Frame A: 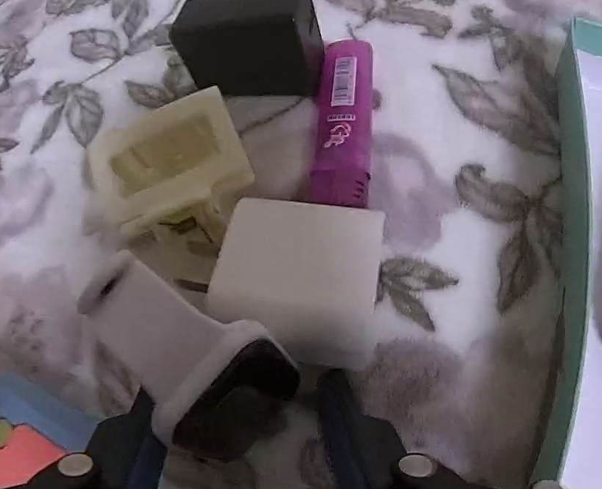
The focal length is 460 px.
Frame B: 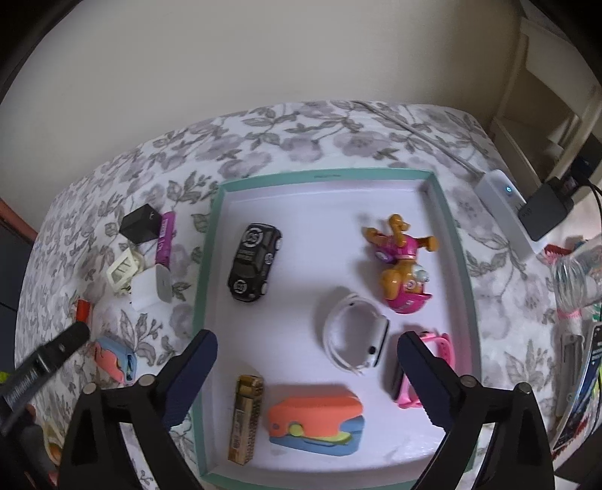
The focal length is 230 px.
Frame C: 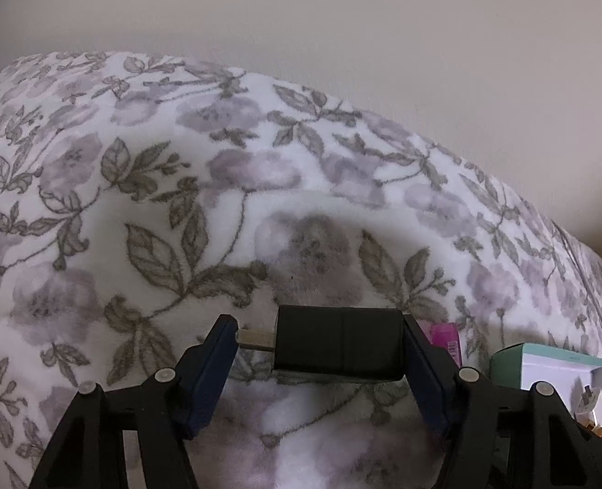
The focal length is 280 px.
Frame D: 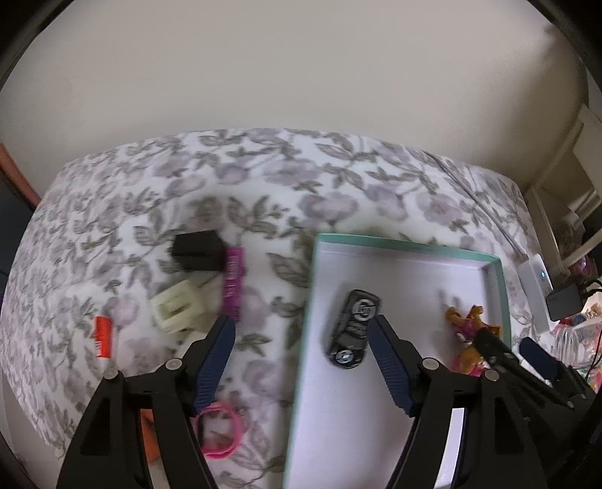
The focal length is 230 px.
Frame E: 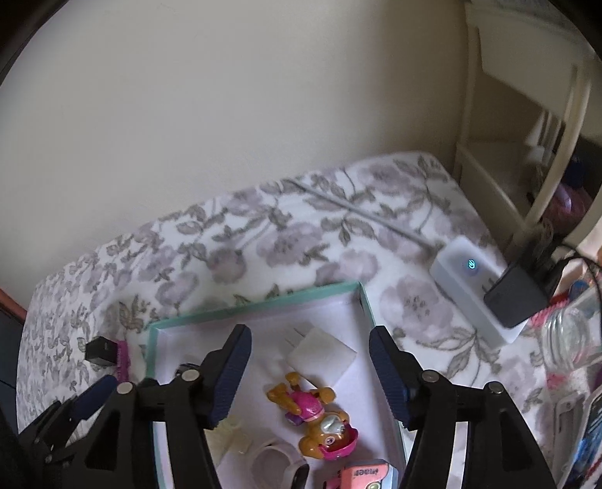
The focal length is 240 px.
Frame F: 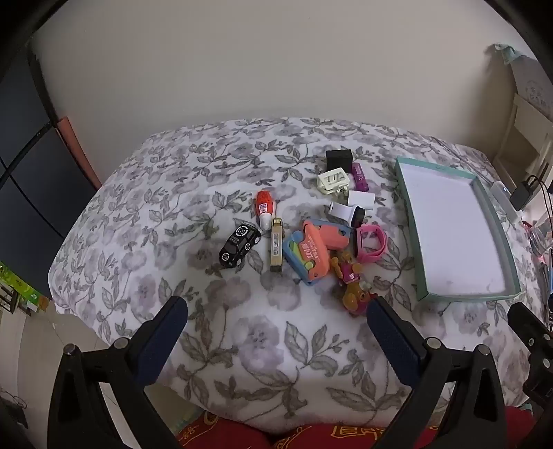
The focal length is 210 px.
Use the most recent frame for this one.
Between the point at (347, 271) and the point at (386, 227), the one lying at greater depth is the point at (386, 227).
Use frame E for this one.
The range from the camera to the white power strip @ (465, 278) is 0.18 m.
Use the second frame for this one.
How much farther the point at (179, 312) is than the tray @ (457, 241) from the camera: 0.04 m.
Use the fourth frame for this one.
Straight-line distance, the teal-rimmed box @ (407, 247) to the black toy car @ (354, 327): 0.10 m.
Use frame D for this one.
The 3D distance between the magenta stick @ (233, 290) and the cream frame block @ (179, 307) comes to 0.06 m.
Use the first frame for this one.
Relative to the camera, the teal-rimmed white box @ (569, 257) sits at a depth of 0.12 m.
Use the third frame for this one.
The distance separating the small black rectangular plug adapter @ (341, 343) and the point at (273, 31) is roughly 0.31 m.
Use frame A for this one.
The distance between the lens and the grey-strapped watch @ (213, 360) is 0.09 m.
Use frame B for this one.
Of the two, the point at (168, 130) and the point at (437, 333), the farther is the point at (168, 130).
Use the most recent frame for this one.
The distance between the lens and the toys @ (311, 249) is 0.27 m.
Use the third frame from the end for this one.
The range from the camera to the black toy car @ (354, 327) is 0.18 m.
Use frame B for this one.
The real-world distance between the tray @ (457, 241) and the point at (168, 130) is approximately 0.54 m.
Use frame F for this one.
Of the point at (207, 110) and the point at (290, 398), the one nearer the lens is the point at (290, 398).
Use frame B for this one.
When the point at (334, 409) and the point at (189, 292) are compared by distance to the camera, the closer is the point at (334, 409).
